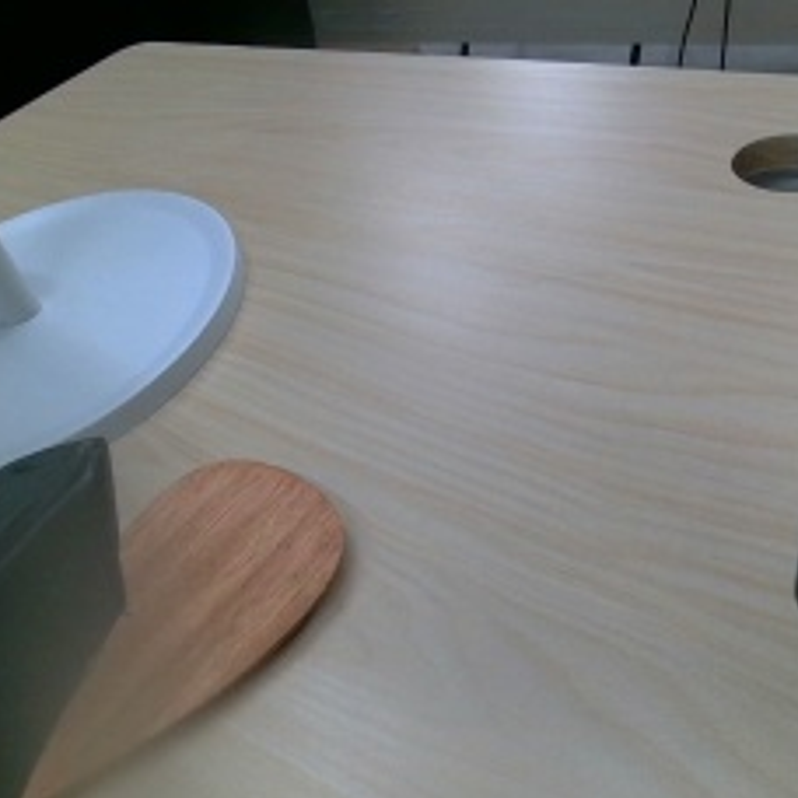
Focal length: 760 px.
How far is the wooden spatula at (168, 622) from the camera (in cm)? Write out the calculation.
Real span ≈ 9.9 cm
Endpoints: (57, 734), (307, 484)
Span in pixels = √((307 - 57)² + (734 - 484)²) = 354 px
Distance from the camera = focal length × real span / span in pixels = 760 × 9.9 / 354 = 21.3 cm
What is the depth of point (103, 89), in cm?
58.1
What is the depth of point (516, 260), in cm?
32.1
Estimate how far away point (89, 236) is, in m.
0.388
